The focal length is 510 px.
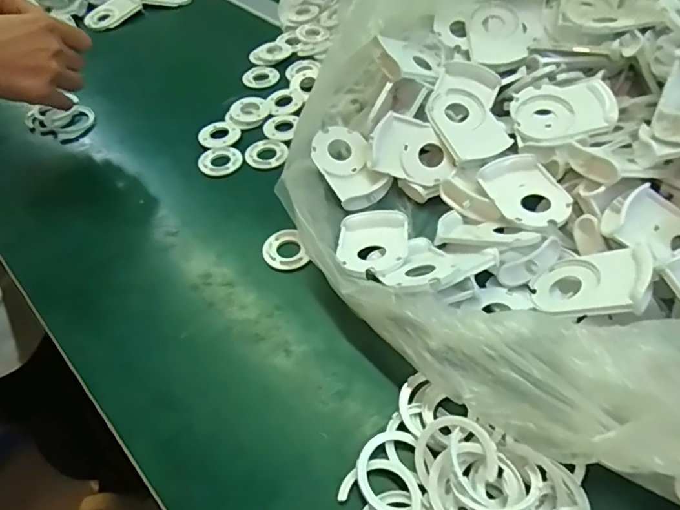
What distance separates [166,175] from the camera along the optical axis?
0.529 meters

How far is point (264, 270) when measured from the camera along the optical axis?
1.440 ft

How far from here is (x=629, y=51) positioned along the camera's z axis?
0.483m

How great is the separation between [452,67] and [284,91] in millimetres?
202

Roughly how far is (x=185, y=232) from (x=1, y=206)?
8.23 inches

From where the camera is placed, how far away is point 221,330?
0.401 m

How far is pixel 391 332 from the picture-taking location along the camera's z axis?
354 millimetres

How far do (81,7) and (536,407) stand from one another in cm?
83.8

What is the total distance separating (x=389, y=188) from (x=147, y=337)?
0.254 meters

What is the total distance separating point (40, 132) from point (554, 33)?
585 millimetres

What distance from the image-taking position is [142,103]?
24.31 inches

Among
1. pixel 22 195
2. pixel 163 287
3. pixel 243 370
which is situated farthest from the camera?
pixel 22 195

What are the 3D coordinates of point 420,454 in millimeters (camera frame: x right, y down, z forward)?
(51, 127, 324)

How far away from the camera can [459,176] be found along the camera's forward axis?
467 mm

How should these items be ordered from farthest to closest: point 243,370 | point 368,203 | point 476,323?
point 368,203 > point 243,370 > point 476,323

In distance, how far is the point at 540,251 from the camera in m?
0.402

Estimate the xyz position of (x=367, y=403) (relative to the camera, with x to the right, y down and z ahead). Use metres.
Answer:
(0.020, 0.105, 0.360)

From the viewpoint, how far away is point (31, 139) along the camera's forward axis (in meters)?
0.588

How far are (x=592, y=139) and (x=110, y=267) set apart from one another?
0.440 meters

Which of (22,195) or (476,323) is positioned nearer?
(476,323)

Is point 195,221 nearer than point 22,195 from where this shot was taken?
Yes

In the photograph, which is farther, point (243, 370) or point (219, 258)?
point (219, 258)

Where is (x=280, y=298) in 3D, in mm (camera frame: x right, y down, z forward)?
(-49, 36, 419)
